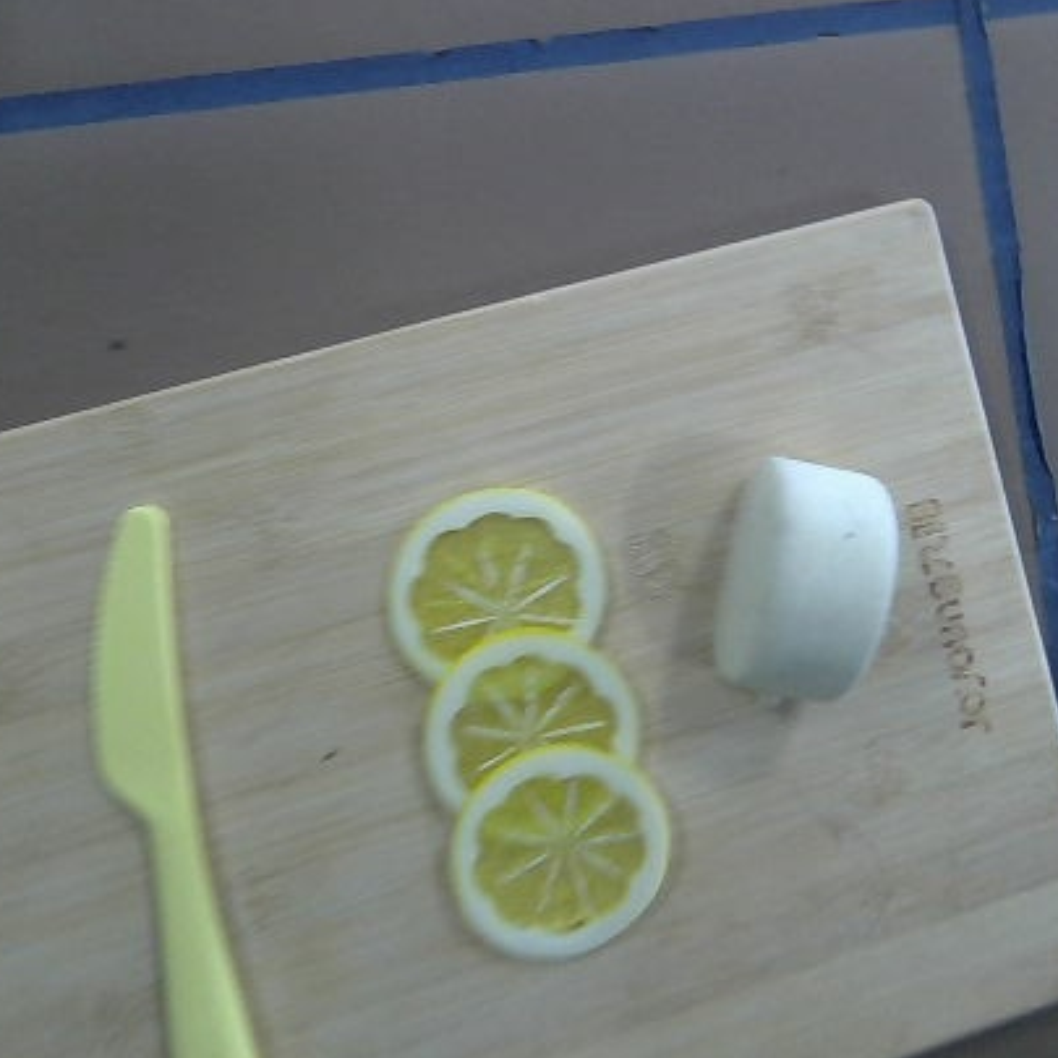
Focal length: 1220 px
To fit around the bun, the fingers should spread 47 mm.
